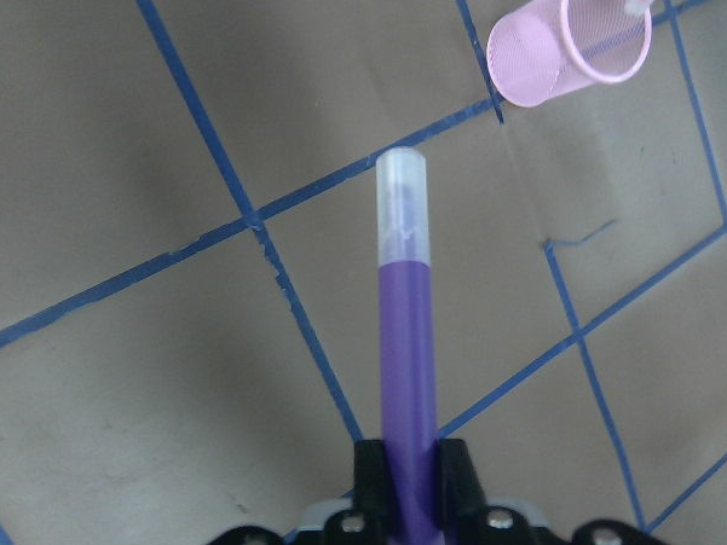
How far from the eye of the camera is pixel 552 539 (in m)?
0.105

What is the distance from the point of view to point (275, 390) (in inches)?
17.09

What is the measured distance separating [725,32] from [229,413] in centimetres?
65.4

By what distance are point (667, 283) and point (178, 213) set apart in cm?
50.3

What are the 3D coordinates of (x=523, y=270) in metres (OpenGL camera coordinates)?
(0.149, 0.002, -0.523)

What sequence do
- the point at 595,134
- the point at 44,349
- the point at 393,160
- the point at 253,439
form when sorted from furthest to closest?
1. the point at 595,134
2. the point at 253,439
3. the point at 44,349
4. the point at 393,160

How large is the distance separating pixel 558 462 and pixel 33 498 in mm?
453

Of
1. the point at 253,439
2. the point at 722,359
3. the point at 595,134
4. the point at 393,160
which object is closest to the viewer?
the point at 393,160

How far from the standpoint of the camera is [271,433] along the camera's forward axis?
1.428 feet

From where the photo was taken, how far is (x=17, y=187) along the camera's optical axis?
1.175 feet

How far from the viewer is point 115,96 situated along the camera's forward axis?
1.239 ft

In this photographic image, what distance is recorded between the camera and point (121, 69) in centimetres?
37.8

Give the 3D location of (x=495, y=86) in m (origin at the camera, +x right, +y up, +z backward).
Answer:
(0.117, 0.166, -0.499)

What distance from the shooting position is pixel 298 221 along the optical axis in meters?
0.434

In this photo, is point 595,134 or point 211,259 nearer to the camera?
point 211,259

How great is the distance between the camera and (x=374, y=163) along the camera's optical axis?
0.456 meters

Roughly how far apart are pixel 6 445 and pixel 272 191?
9.69 inches

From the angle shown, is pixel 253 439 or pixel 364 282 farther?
pixel 364 282

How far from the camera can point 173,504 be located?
409 mm

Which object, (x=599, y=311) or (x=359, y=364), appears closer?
(x=359, y=364)

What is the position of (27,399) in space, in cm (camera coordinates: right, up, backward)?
(-22.0, -8.3, -36.7)

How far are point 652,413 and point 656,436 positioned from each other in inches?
1.09

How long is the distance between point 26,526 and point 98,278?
171 mm
